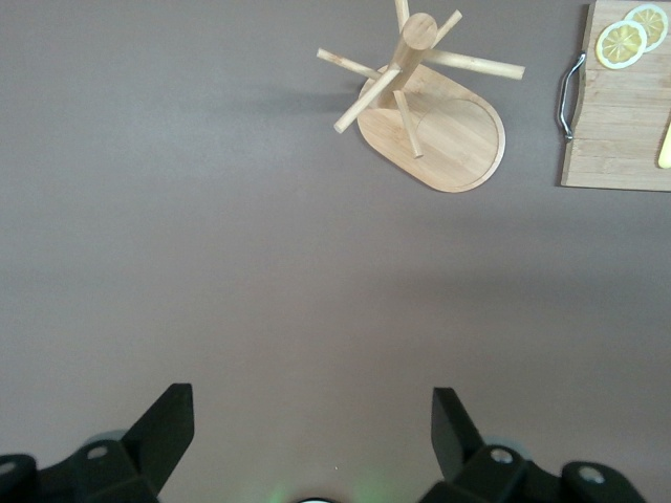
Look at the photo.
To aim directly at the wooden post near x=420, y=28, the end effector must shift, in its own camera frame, up.
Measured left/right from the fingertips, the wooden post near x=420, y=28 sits 68 mm right.
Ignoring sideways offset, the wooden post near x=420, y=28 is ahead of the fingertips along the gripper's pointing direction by 137 mm.
